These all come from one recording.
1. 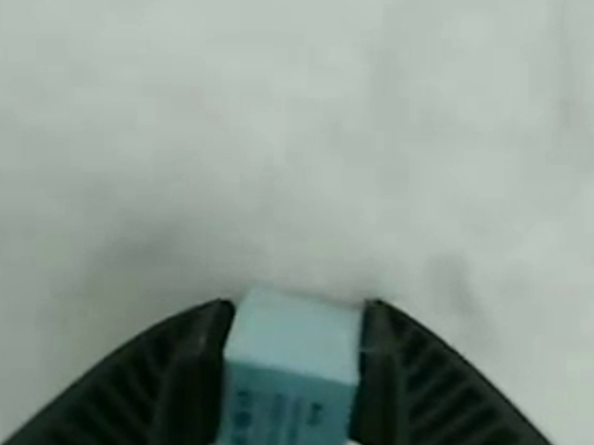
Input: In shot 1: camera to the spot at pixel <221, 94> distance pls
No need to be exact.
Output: 13 cm
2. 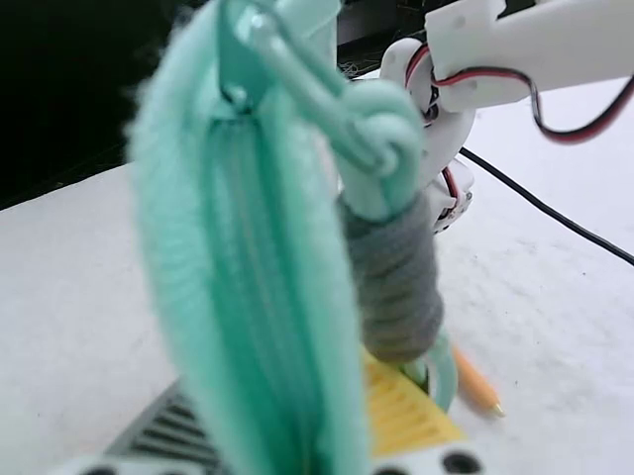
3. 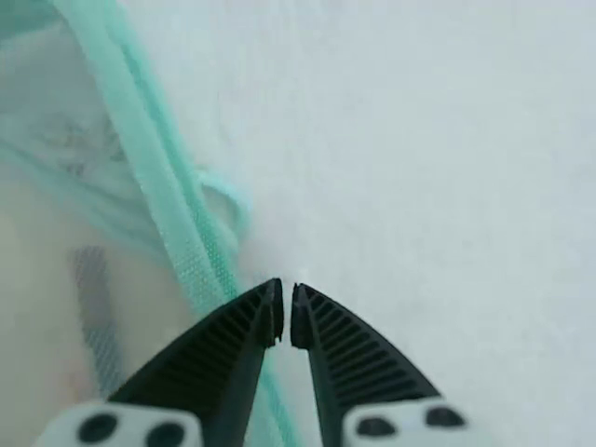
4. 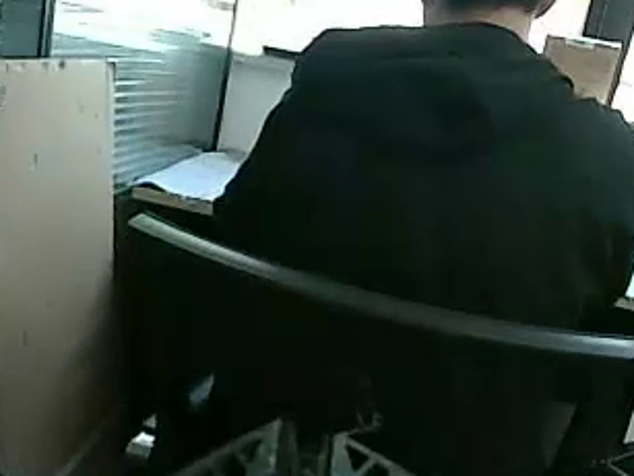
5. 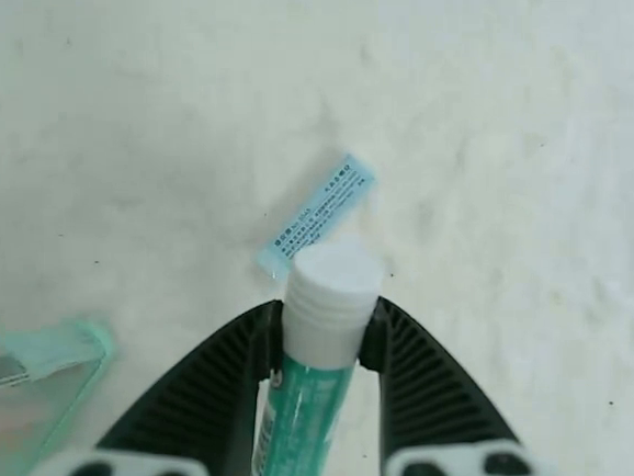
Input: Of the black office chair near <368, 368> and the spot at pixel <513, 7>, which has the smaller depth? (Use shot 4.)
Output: the black office chair near <368, 368>
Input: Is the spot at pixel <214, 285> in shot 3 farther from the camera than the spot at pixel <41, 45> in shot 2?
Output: no
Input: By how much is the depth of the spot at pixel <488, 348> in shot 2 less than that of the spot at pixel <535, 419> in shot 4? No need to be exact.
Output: 56 cm
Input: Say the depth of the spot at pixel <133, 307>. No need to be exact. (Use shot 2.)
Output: 33 cm
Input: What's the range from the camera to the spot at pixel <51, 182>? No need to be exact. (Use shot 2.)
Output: 67 cm
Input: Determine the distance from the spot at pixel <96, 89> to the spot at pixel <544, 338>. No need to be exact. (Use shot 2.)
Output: 61 cm
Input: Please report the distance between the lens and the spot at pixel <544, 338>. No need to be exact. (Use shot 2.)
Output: 28 cm
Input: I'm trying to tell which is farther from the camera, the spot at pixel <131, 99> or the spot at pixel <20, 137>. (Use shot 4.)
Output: the spot at pixel <131, 99>
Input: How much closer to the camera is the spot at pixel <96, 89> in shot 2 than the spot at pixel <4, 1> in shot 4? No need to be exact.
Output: 82 cm
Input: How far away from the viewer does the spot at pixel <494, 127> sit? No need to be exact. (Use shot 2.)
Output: 47 cm
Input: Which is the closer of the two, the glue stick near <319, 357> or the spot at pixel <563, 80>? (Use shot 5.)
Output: the glue stick near <319, 357>
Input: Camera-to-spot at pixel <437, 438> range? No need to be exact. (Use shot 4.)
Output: 85 cm
